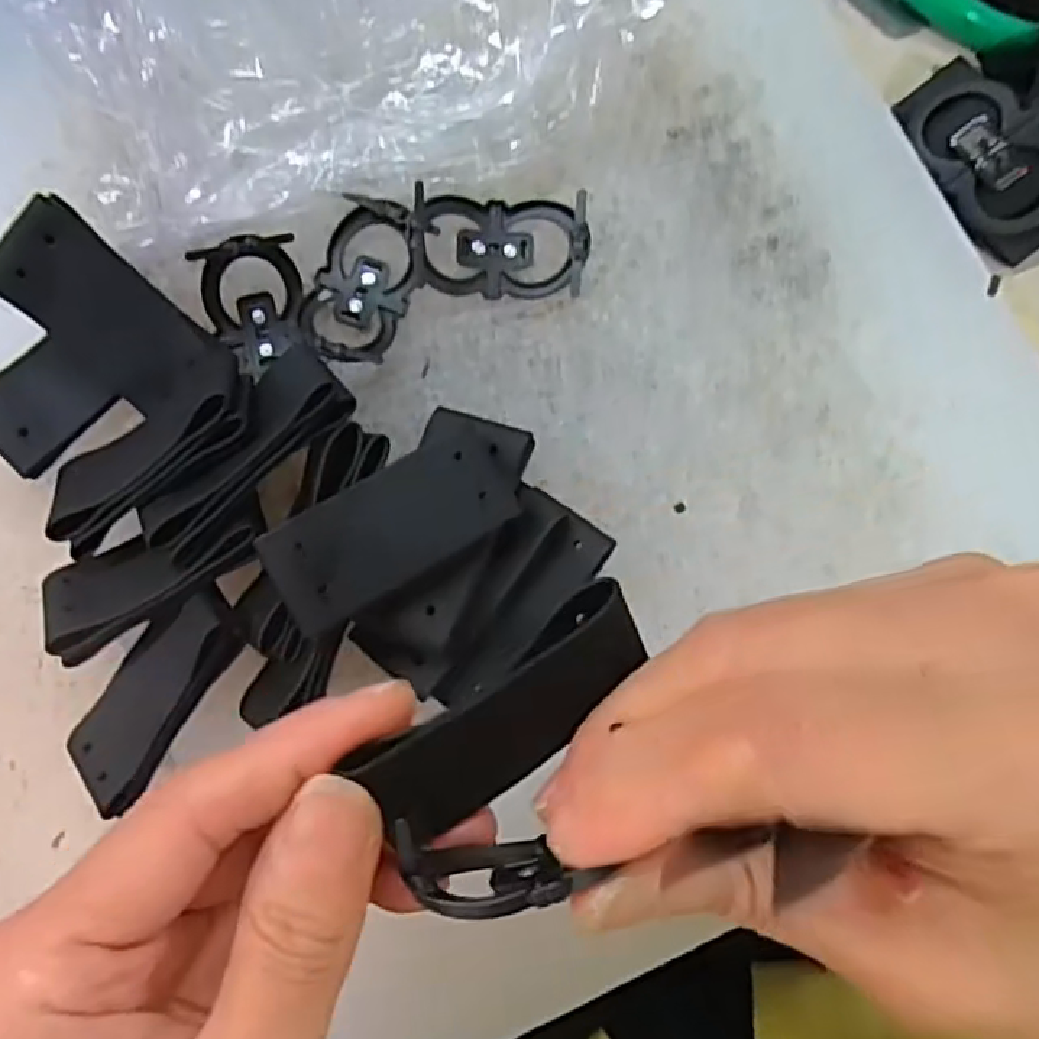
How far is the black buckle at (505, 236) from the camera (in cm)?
23.5
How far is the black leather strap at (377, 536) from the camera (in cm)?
20.8
